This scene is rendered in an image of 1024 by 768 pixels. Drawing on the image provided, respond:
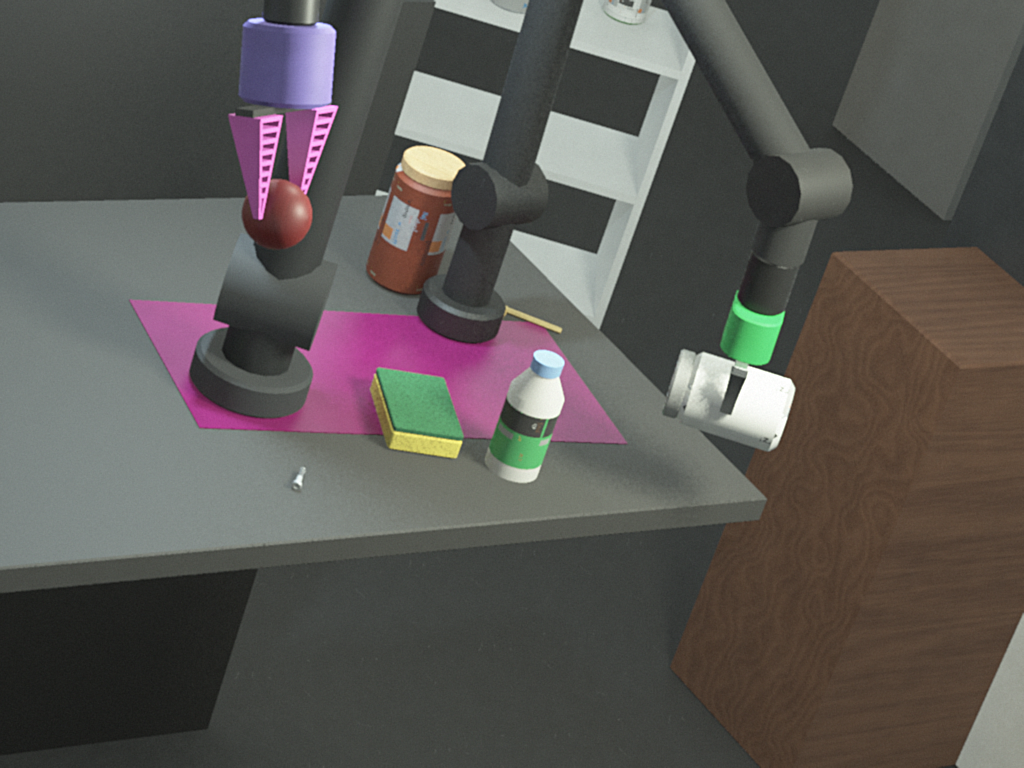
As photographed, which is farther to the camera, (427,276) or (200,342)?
(427,276)

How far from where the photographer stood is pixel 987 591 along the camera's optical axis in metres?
4.527

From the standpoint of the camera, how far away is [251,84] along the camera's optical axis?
104.93 inches

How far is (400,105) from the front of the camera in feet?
12.637

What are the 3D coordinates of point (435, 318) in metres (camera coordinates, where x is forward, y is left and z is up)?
(3.432, 0.078, 0.067)

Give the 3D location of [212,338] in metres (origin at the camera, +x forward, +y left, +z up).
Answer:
(3.222, 0.287, 0.044)

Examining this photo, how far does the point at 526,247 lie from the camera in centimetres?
521.8

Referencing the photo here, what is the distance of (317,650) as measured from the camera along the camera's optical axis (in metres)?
4.504

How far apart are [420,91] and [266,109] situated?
7.997ft

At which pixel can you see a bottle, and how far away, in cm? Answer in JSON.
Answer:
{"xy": [527, 420], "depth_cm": 320.0}

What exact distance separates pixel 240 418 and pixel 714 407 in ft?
1.473

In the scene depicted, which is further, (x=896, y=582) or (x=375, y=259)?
(x=896, y=582)

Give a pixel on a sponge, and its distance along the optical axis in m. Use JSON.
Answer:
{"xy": [416, 413], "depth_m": 3.233}

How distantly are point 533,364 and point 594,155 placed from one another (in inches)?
74.94

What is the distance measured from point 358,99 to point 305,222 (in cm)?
39.8

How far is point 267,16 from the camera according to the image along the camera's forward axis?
266.7 cm

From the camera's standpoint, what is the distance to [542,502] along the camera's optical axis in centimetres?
321.5

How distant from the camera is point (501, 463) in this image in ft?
10.589

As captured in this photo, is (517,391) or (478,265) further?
(478,265)
